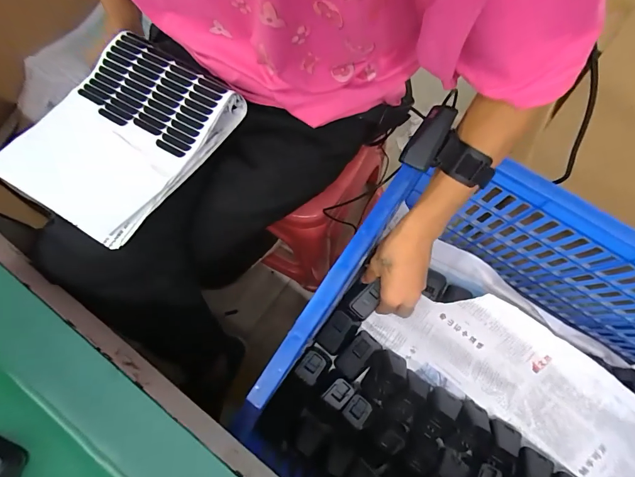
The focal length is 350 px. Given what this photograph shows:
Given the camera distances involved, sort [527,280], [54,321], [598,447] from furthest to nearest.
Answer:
[527,280] → [598,447] → [54,321]

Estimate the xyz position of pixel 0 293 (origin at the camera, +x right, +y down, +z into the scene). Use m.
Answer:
(-0.271, 0.047, 0.298)

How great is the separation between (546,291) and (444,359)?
9.05 inches

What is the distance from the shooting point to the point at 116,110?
38.5 cm

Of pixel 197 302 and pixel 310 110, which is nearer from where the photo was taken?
pixel 310 110

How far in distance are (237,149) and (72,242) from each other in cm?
19.6

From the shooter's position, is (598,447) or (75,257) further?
(598,447)

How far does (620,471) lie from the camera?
45.2 cm

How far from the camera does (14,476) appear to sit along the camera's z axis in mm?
261

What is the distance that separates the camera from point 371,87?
41.7cm

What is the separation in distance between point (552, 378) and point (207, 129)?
548 millimetres

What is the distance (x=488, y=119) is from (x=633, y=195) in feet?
2.602

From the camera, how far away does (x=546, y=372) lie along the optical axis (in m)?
0.484

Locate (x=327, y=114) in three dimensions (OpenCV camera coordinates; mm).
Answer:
(12, -147, 424)

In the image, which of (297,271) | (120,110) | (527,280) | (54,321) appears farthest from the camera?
(297,271)

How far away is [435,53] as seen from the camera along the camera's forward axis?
28.4 centimetres

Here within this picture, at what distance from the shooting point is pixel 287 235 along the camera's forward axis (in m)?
0.658

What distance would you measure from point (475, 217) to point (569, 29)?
313 millimetres

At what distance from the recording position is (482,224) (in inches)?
21.32

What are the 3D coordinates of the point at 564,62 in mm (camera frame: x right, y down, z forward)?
(198, -140, 287)

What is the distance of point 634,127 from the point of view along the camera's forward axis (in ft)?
2.871

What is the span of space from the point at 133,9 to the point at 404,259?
0.527 metres

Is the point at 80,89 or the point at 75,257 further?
the point at 80,89
